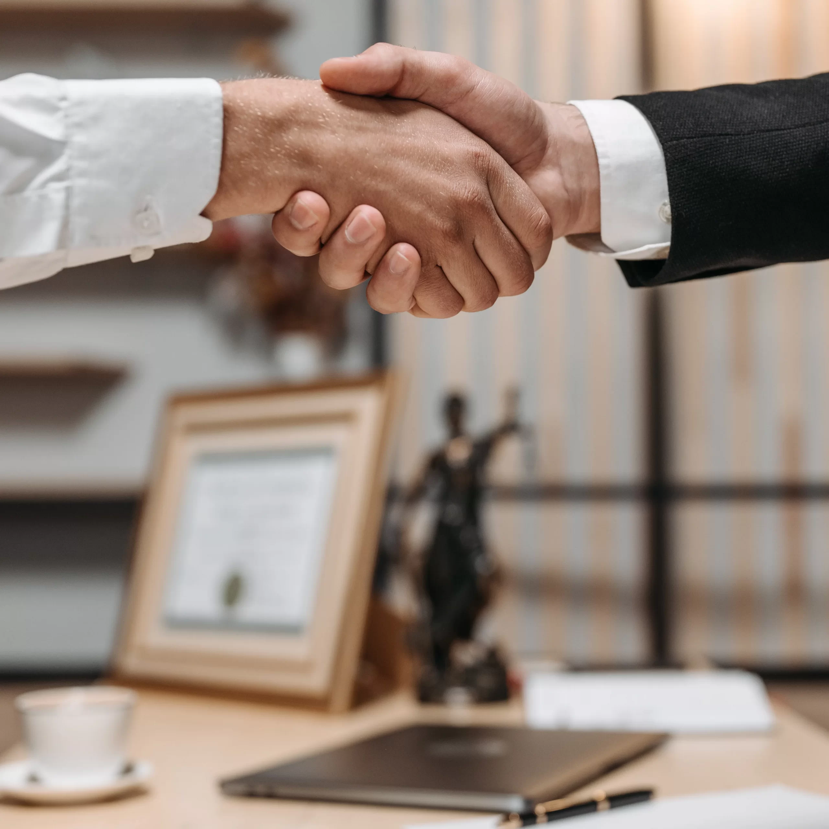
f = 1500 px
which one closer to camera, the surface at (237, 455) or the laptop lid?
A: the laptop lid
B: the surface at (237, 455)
A
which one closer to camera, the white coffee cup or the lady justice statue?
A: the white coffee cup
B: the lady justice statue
A
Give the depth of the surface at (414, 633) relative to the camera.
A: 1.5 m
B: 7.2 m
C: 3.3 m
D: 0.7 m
A
